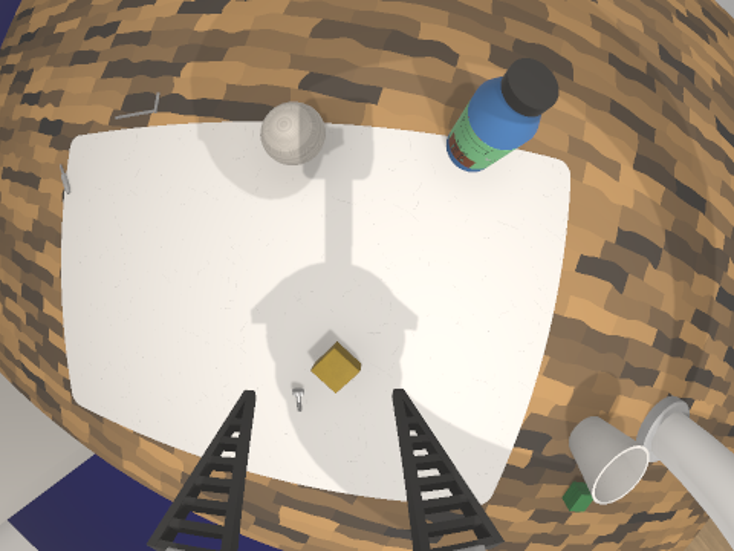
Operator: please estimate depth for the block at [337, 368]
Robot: approx. 30.3 cm
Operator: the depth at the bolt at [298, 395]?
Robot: approx. 31.9 cm
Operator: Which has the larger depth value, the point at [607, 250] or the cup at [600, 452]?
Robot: the point at [607, 250]
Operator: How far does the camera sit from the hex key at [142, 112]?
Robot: approx. 30.0 cm
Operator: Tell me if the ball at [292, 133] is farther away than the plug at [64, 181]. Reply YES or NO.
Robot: NO
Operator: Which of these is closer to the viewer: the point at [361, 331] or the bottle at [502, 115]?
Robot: the bottle at [502, 115]
